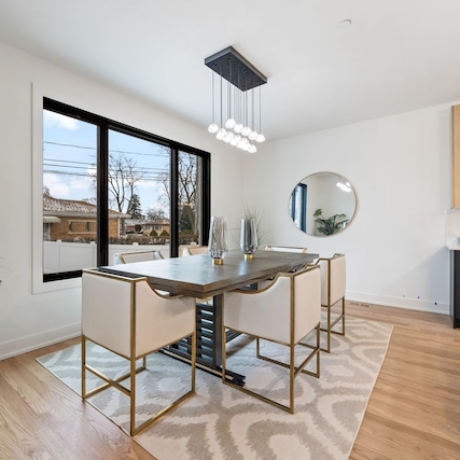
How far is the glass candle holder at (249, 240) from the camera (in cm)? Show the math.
Edges: (249, 217), (249, 258)
True span ≈ 36.9 cm
Span in pixels = 258 − 217 = 41 px
Focal length ≈ 280 px
Depth = focal length × true span / span in pixels = 280 × 36.9 / 41 = 252.0 cm
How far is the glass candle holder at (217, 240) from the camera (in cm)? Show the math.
Edges: (220, 217), (216, 265)
True span ≈ 38.7 cm
Span in pixels = √((220 − 216)² + (265 − 217)²) = 48 px
Depth = focal length × true span / span in pixels = 280 × 38.7 / 48 = 225.8 cm
